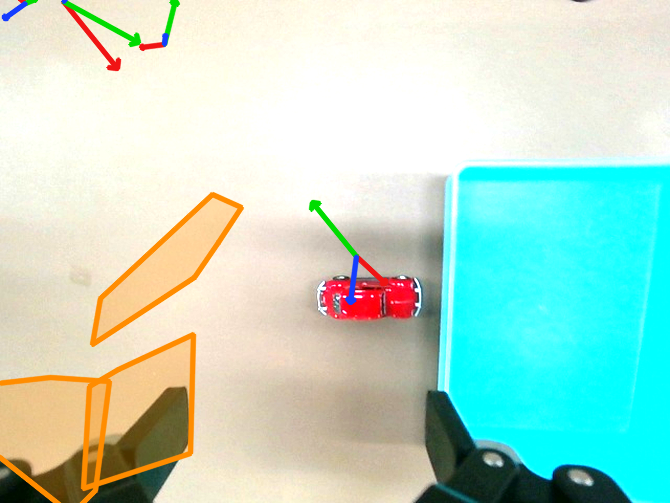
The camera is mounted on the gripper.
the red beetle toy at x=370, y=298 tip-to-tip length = 11.5 cm
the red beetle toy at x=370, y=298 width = 4.7 cm
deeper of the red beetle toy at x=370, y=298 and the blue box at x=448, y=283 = the red beetle toy
